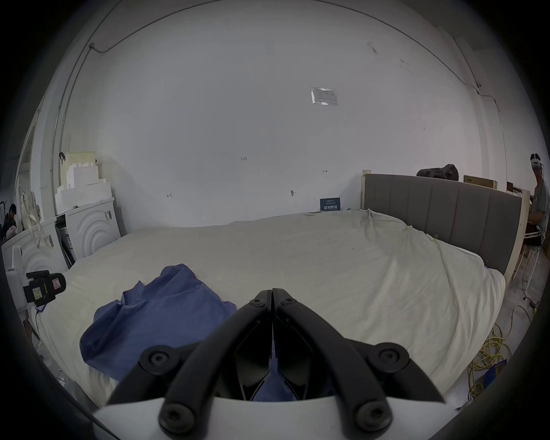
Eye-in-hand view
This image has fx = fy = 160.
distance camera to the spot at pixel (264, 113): 1.031m
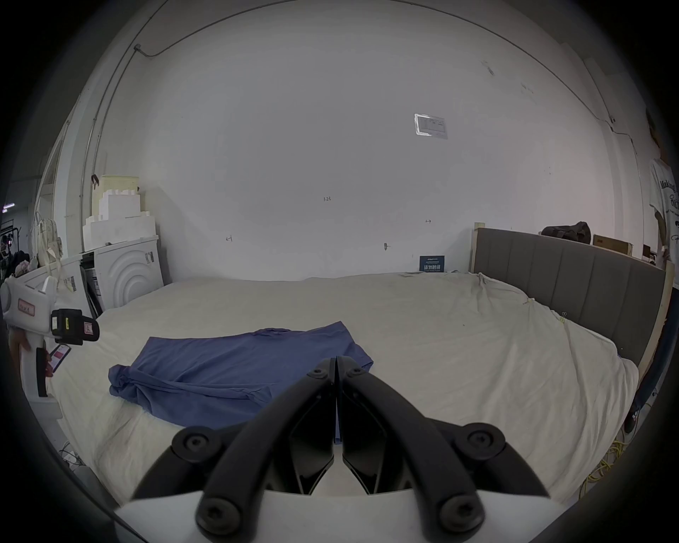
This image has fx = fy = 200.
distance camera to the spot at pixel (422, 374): 0.382m
